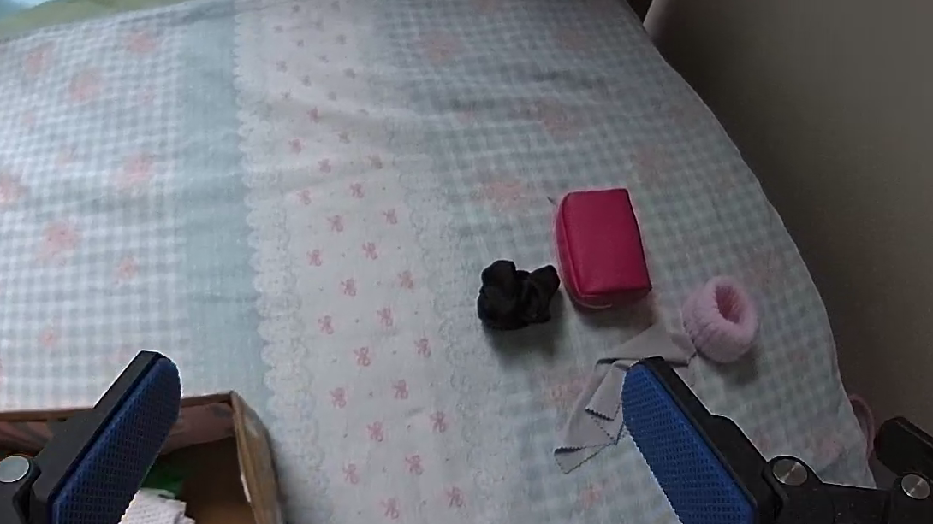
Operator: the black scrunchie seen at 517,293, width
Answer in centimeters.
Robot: 6.0 centimeters.
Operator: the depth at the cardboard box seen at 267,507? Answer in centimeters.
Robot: 26.9 centimeters.
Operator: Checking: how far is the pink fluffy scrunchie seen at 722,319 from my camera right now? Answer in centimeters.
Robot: 37.7 centimeters.
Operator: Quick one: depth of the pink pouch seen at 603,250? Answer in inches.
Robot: 16.4 inches.
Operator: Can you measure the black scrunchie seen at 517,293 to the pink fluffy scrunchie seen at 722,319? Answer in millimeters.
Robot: 183 millimeters.
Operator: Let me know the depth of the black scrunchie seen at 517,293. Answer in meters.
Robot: 0.395 meters.
